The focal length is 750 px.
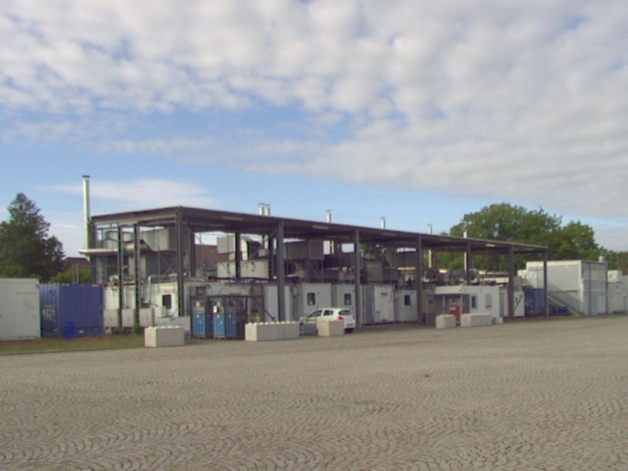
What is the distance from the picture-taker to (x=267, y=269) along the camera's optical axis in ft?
174

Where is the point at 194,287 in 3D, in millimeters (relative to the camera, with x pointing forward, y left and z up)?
(40544, 6480, -2726)

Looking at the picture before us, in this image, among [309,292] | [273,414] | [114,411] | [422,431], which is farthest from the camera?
[309,292]

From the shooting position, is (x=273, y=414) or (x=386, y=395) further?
(x=386, y=395)

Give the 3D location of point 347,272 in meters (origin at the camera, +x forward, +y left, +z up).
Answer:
(61.00, -2.69, -2.89)

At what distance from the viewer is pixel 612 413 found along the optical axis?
1008 cm

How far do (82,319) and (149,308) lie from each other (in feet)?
17.3

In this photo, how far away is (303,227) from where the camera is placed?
5077cm

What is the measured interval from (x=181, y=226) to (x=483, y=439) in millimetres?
32497

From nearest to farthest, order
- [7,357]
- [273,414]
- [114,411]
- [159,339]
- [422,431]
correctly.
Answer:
[422,431] < [273,414] < [114,411] < [7,357] < [159,339]

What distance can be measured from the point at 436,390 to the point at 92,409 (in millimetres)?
6009

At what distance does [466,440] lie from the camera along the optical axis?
338 inches

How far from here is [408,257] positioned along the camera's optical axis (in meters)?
59.8

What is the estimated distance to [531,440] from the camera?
8526mm

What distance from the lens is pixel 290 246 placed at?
5180cm

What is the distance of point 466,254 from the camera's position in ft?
235

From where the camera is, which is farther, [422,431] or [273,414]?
[273,414]

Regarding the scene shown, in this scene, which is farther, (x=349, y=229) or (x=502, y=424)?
(x=349, y=229)

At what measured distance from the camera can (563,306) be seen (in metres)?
80.3

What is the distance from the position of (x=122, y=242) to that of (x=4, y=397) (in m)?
29.6

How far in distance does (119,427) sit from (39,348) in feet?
72.7

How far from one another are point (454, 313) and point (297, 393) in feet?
144

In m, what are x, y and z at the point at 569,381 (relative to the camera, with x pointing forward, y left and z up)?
(13.65, -4.68, -2.59)
